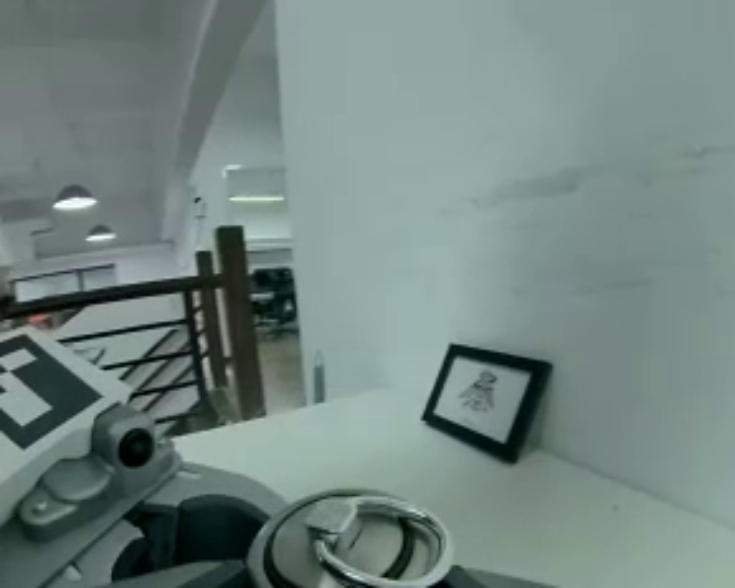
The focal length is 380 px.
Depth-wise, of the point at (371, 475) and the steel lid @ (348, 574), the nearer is the steel lid @ (348, 574).
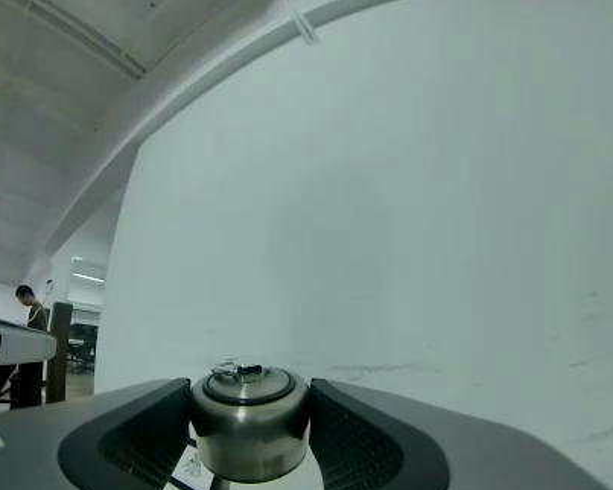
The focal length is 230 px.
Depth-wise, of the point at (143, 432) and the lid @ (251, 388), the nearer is the point at (143, 432).
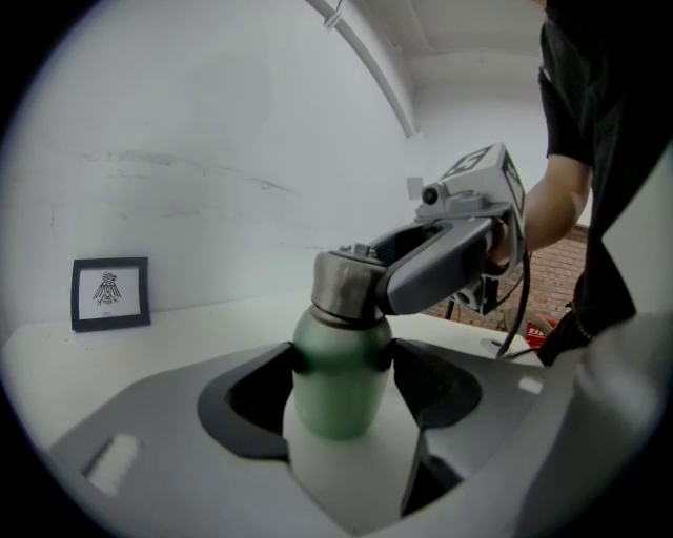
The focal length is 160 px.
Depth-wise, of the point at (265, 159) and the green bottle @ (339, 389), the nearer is the green bottle @ (339, 389).
